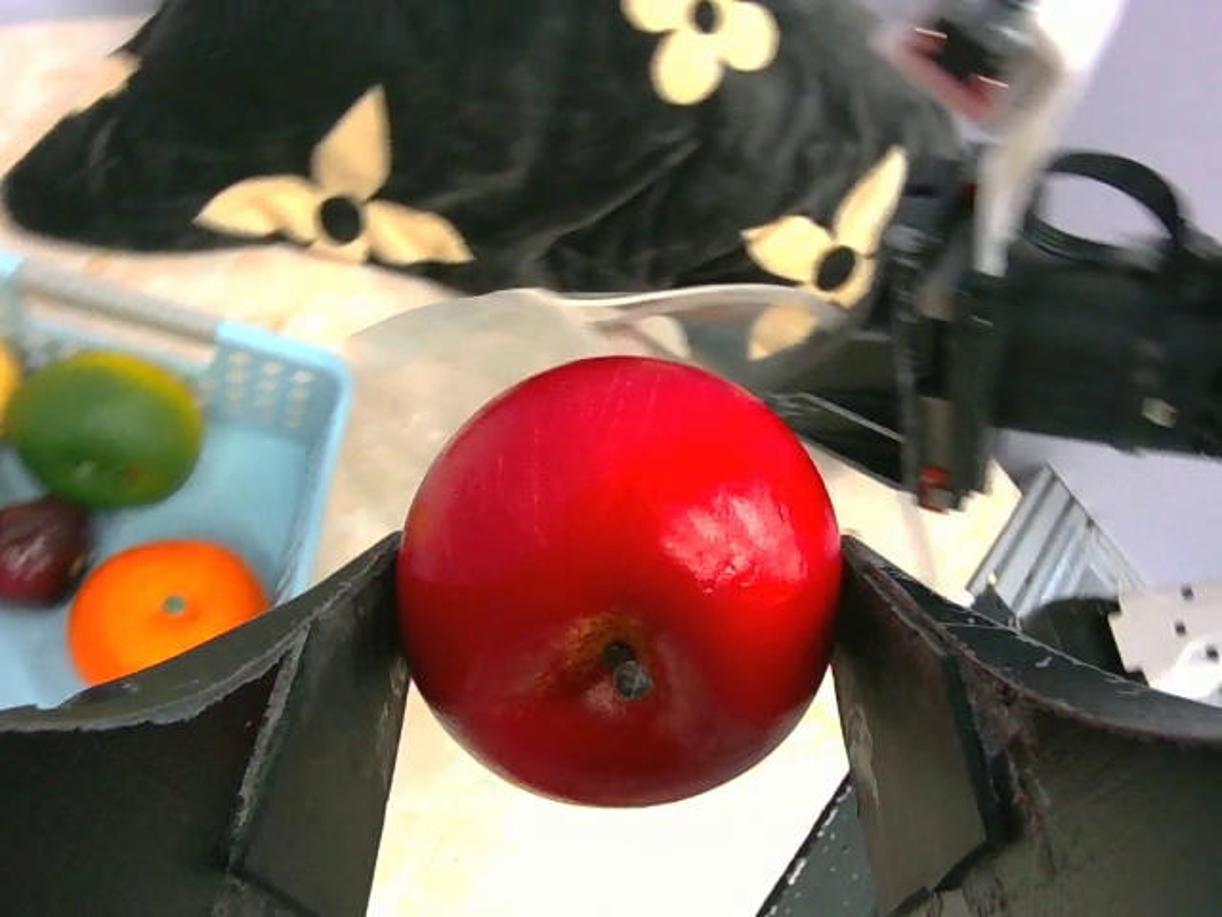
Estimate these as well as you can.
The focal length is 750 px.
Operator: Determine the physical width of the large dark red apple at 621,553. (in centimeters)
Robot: 7.0 cm
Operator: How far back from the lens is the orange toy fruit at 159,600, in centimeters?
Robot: 31.1 cm
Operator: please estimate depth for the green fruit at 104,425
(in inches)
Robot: 12.7 in
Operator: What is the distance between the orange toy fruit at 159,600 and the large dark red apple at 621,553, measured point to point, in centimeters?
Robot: 28.7 cm
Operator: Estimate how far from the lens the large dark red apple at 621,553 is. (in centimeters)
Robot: 10.5 cm
